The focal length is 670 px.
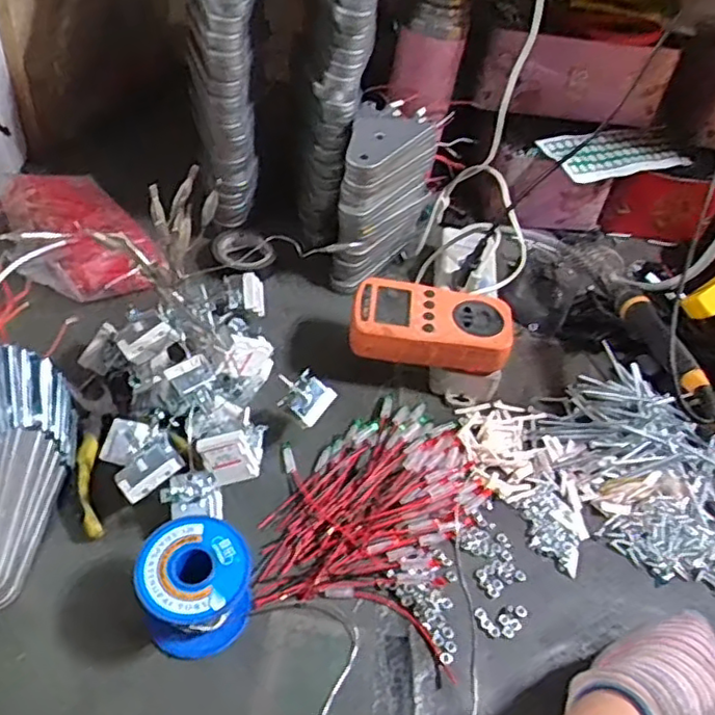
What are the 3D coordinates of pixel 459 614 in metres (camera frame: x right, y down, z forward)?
(0.068, 0.170, 0.444)

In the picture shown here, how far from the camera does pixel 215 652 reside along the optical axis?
412 mm

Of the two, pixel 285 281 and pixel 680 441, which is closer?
pixel 680 441

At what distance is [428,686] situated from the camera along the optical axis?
0.410 metres

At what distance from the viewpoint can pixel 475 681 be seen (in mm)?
419

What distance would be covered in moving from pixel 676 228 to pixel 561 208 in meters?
0.159

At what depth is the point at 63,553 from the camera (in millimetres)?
436

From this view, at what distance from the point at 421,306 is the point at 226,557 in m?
0.258

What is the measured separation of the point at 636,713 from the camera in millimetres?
314

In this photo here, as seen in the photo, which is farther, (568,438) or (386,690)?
(568,438)

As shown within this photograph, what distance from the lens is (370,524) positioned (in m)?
0.467

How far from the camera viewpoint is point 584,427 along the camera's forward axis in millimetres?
553

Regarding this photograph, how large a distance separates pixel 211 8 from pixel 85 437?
0.348 metres

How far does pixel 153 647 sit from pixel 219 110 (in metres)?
0.421

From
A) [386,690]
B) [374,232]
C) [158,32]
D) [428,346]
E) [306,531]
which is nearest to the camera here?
[386,690]

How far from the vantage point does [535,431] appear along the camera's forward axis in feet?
1.816

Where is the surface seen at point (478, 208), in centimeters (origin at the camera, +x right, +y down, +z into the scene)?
(13.7, -16.8, 75.6)

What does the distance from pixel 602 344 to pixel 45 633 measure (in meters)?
0.501

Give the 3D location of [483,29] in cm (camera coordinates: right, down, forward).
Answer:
(14.0, -36.3, 74.1)

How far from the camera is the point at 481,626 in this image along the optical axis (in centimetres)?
44.3

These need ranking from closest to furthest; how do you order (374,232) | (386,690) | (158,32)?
(386,690)
(374,232)
(158,32)

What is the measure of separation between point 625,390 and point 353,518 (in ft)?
0.894

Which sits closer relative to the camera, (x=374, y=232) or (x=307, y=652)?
(x=307, y=652)
